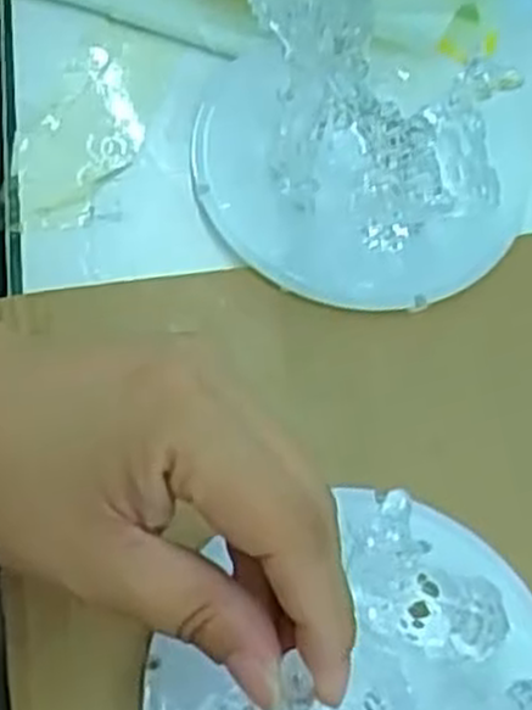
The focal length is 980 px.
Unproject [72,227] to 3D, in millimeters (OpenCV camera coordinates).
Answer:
(-75, -49, 370)

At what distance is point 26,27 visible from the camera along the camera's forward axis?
40.2cm

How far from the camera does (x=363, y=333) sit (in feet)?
1.187

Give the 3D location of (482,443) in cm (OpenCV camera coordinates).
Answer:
(7.6, 3.1, 35.8)

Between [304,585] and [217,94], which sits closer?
[304,585]

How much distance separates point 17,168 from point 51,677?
189 millimetres

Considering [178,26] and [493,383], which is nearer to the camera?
[493,383]

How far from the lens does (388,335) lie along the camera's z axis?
1.191 ft

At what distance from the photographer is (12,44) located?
1.313 ft

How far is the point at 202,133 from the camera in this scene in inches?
15.39

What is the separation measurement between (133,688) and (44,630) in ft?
0.107

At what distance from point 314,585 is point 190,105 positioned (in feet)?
0.769

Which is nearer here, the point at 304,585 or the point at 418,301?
the point at 304,585

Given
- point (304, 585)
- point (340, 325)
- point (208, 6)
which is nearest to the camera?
point (304, 585)

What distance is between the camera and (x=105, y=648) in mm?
311

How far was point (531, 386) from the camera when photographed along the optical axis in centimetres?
36.3

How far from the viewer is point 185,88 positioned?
400 mm

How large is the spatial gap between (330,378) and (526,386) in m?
0.070

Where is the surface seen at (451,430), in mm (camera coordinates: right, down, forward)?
(65, 26, 358)

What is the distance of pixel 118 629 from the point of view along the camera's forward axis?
31.3cm

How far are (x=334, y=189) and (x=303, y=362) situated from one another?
0.064 m

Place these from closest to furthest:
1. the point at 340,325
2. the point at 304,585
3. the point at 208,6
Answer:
the point at 304,585
the point at 340,325
the point at 208,6

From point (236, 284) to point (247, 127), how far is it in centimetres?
6.9
